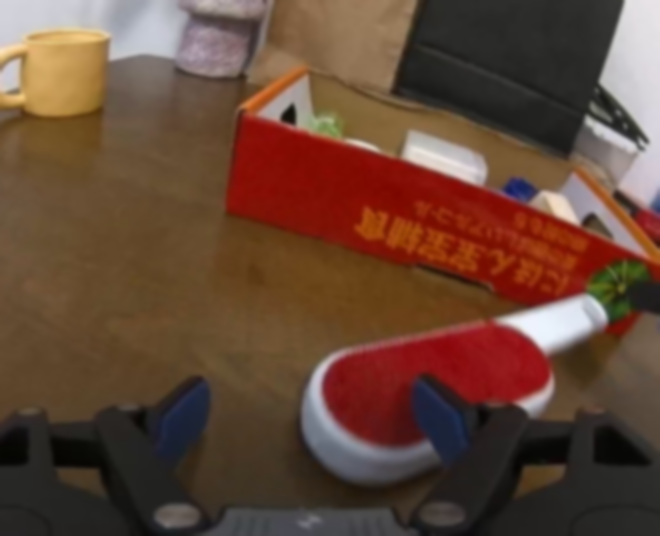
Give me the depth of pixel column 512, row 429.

8.7 centimeters.

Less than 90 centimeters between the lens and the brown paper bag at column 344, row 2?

Yes.

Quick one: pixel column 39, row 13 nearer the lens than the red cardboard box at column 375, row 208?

No.

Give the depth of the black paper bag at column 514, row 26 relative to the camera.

48.3 centimeters.

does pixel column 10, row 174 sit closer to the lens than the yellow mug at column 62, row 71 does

Yes.

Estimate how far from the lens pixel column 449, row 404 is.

11.5 centimeters.

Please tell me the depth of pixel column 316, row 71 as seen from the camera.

44.0 centimeters.

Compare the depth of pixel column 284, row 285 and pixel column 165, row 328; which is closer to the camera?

Pixel column 165, row 328.

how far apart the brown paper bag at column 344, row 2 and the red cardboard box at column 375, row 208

43.0 centimeters.

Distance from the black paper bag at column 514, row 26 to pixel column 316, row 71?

27.4 centimeters.

